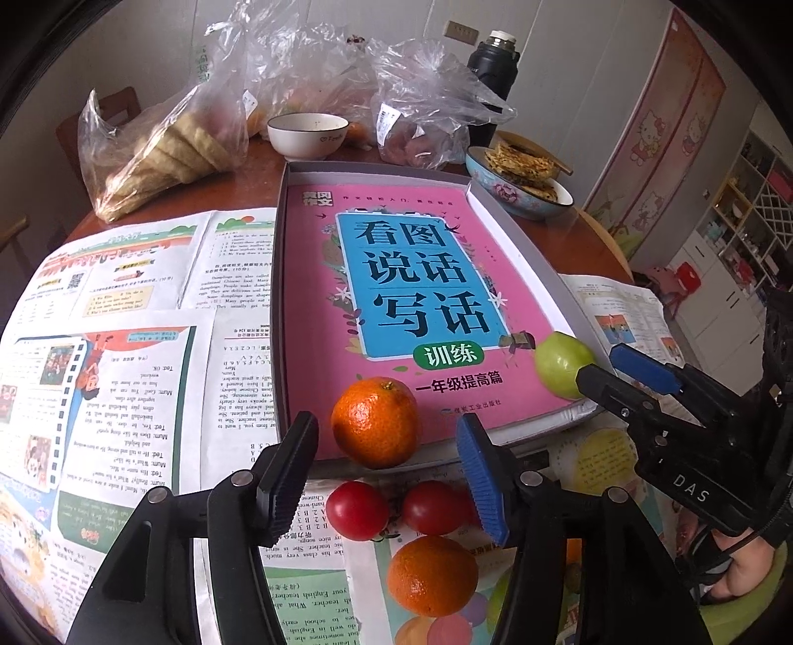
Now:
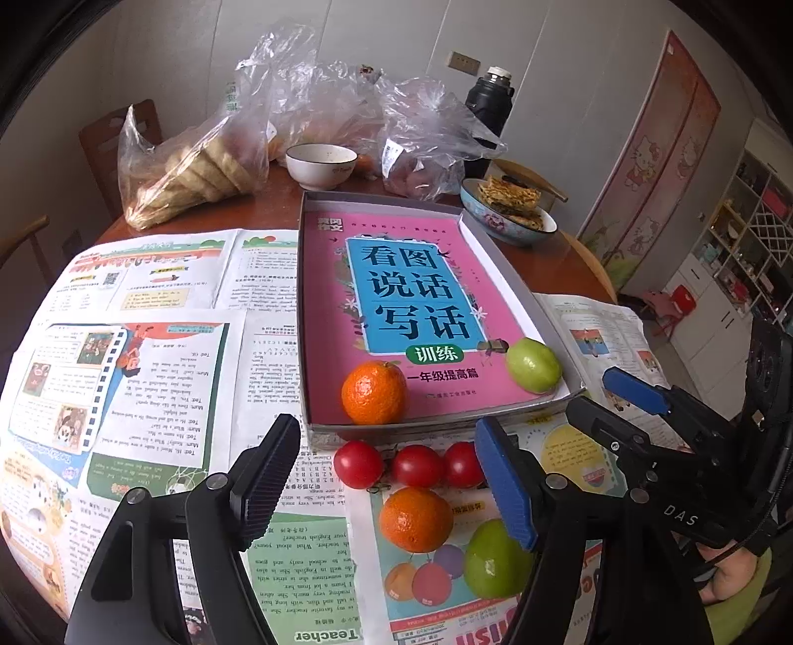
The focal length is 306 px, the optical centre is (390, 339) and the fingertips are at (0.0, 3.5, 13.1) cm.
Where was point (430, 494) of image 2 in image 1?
[450, 544]
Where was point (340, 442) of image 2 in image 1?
[333, 482]
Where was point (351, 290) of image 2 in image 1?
[342, 276]
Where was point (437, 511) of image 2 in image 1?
[458, 565]
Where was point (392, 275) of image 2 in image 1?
[393, 256]
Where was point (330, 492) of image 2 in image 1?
[325, 541]
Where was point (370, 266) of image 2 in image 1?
[366, 245]
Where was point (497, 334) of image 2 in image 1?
[520, 325]
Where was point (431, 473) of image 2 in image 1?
[449, 517]
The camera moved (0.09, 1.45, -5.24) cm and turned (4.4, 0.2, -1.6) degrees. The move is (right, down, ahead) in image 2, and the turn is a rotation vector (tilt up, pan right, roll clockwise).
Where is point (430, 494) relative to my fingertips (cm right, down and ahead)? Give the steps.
Match in image 1: (450, 544)
Lens distortion: too large to triangulate
Depth by eye ≈ 15.1 cm
Right of the camera ≈ 2.2 cm
Down from the camera ≈ 8.5 cm
Offset = (right, down, depth) − fingertips = (2.2, 8.5, 15.1) − (0.0, 3.5, 13.1) = (2.2, 5.0, 2.0) cm
Between the fingers? no
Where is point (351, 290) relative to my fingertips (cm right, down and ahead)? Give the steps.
Match in image 1: (342, 276)
Lens distortion: small
Corrected for the turn = (342, 276) rotated by (-4.4, -0.2, 1.6) degrees = (343, 299)
Disparity in y = 299 − 290 = 9 px, too small to triangulate
Depth by eye ≈ 27.9 cm
Right of the camera = (x − centre x) × depth / focal length = (351 − 390) × 27.9 / 306 = -3.6 cm
Down from the camera = (y − centre y) × depth / focal length = (290 − 339) × 27.9 / 306 = -4.5 cm
Offset = (right, down, depth) − fingertips = (-3.6, -4.5, 27.9) − (0.0, 3.5, 13.1) = (-3.6, -8.0, 14.8) cm
Between the fingers? no
